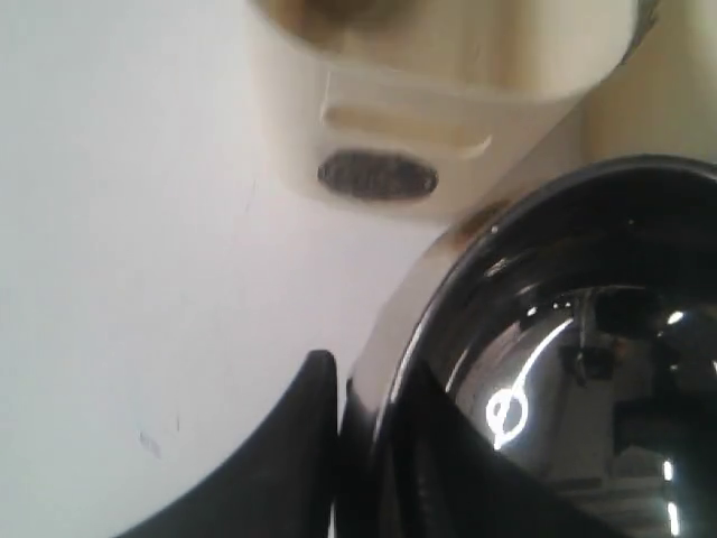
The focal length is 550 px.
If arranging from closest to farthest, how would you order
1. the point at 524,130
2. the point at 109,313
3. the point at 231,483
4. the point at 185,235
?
1. the point at 231,483
2. the point at 524,130
3. the point at 109,313
4. the point at 185,235

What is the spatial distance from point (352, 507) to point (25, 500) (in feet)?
0.89

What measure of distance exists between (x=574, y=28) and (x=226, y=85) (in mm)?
236

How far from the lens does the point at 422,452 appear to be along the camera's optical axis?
3.11 inches

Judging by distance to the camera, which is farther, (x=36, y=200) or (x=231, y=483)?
(x=36, y=200)

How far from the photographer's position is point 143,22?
410mm

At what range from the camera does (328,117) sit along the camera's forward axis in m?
0.26

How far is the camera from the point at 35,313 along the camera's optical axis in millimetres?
327

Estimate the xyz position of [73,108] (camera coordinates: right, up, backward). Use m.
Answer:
(-0.193, 0.092, -0.379)

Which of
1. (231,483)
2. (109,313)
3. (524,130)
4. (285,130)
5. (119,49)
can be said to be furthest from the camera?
(119,49)

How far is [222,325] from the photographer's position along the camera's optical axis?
342mm

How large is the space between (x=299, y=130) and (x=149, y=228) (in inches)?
5.35

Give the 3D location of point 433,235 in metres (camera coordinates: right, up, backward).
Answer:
(0.054, 0.006, -0.388)

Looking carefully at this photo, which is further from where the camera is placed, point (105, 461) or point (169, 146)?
point (169, 146)

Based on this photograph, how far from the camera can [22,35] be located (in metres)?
0.39

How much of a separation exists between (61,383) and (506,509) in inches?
12.39

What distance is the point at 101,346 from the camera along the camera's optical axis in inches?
12.82

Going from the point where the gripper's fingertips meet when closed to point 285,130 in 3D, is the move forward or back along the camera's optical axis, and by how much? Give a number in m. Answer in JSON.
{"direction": "forward", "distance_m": 0.174}

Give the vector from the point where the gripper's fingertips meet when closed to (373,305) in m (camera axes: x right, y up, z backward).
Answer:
(0.010, -0.008, -0.242)

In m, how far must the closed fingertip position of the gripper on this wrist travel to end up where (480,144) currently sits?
0.19

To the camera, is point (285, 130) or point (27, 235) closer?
point (285, 130)

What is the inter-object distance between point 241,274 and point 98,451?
12.6 centimetres

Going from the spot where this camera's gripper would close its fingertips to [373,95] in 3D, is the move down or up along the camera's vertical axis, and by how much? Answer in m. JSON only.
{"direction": "up", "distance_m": 0.099}

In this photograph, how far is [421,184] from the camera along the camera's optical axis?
1.061 feet

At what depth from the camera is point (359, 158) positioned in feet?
0.99

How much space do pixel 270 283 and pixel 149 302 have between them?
0.243ft

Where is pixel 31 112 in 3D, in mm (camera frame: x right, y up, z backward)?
(-217, 88, -373)
